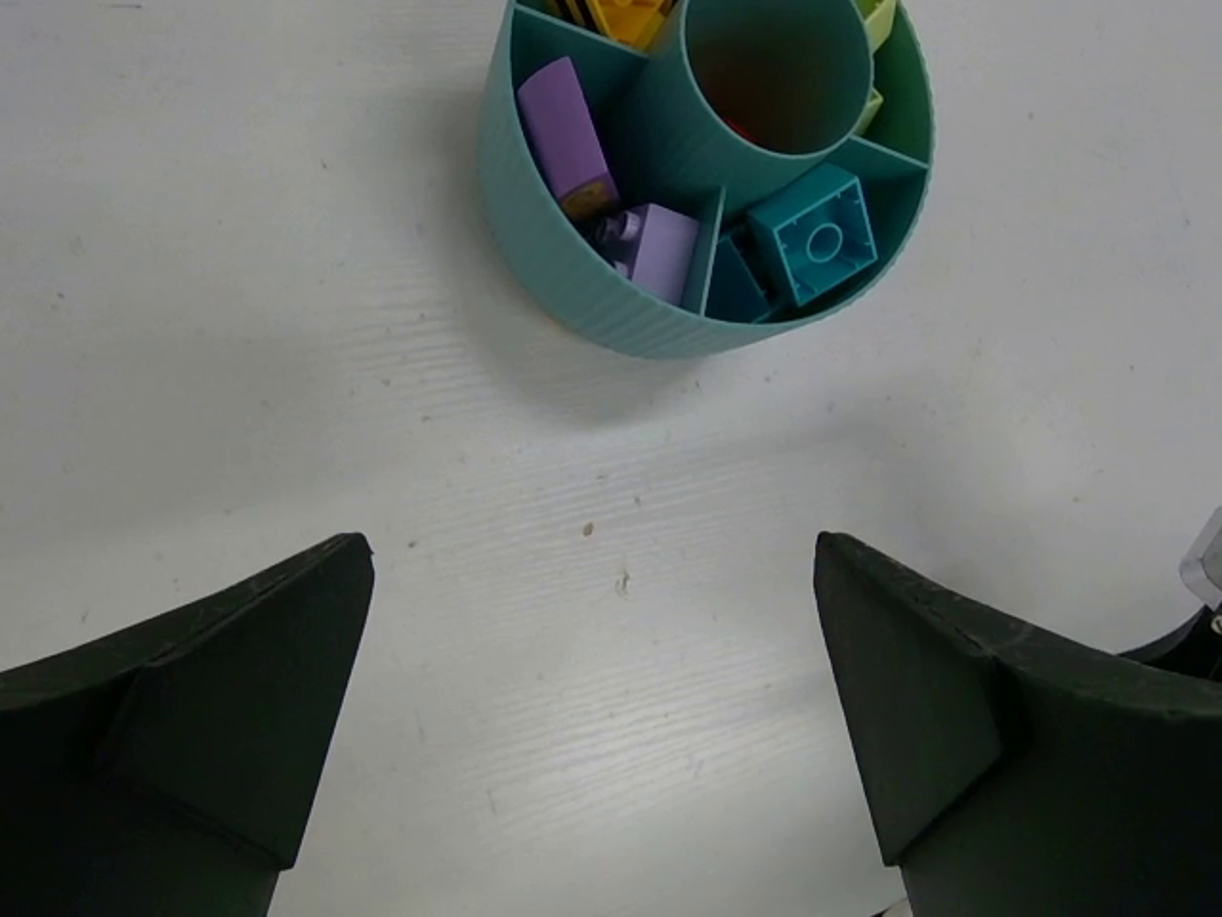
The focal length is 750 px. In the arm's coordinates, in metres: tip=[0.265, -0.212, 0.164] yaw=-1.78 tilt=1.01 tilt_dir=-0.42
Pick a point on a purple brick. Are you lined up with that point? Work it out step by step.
Purple brick: at (554, 106)
Where the gripper would land, going straight down: (479, 541)
Error right in the image ≈ 0.004 m
Error up in the image ≈ 0.118 m
Image right, in the arm's axes = (cos(yaw), sin(yaw)) = (cos(-1.78), sin(-1.78)) = (-0.208, -0.978)
Image up, in the arm's axes = (-sin(yaw), cos(yaw)) = (0.978, -0.208)
Move = error right · image right + error up · image up = 0.004 · (-0.208, -0.978) + 0.118 · (0.978, -0.208) = (0.115, -0.028) m
New position = tip + move = (0.265, -0.212) + (0.115, -0.028) = (0.380, -0.240) m
Length of the move = √(0.115² + (-0.028)²) = 0.118 m
Lined up (within 0.02 m)? 0.118 ≥ 0.02, so no
